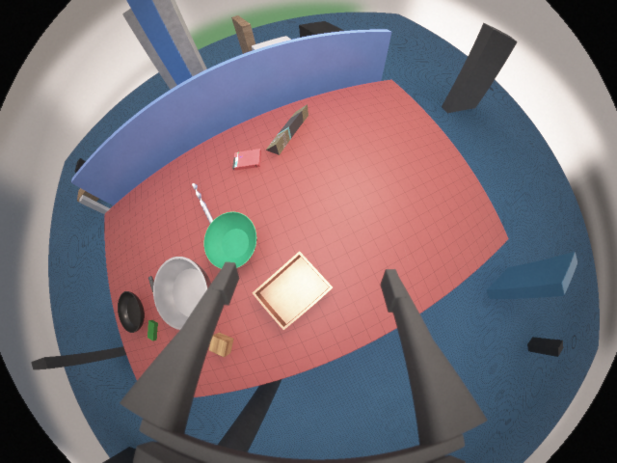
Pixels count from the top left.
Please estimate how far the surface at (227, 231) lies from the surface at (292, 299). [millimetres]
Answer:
190 mm
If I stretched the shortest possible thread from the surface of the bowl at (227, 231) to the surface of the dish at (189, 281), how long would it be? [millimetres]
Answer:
22 mm
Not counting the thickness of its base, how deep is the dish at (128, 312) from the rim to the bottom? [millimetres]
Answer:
25 mm
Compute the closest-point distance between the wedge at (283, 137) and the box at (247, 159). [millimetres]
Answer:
10 mm
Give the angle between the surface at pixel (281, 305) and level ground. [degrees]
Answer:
0°
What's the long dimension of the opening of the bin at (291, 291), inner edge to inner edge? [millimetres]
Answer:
104 mm
